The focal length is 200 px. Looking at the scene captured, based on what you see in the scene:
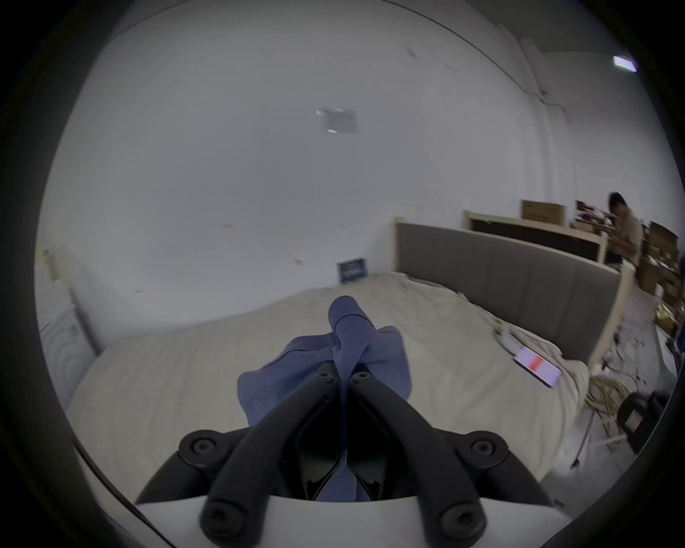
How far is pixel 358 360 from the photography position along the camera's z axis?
0.351 feet

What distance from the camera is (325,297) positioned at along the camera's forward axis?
103.0cm

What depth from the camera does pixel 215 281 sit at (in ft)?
3.097

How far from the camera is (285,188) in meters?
0.964

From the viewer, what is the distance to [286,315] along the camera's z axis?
2.969ft

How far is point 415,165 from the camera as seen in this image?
1.212m

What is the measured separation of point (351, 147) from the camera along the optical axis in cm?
102.5

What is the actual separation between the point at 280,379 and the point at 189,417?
0.582 meters

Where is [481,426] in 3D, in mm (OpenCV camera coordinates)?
(312, 344, 298)

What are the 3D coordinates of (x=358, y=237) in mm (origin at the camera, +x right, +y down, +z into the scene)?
(92, -221, 1202)

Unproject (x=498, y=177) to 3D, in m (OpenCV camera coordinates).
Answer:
(1.702, -1.065, 1.632)

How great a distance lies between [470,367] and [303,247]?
3.112 feet

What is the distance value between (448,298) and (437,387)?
0.443m

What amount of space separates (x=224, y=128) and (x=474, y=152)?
6.519 feet

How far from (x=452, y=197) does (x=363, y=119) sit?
92.9 cm

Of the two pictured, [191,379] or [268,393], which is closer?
[268,393]

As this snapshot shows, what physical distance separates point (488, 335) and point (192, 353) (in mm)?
1138

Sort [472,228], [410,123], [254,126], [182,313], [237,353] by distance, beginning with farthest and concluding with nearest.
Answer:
[472,228], [410,123], [182,313], [254,126], [237,353]

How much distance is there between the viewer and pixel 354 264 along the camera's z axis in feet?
4.062

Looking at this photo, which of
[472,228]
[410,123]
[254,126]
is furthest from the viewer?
[472,228]

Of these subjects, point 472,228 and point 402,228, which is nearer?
point 402,228

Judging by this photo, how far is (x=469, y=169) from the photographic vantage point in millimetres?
1424

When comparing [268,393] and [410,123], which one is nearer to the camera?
[268,393]
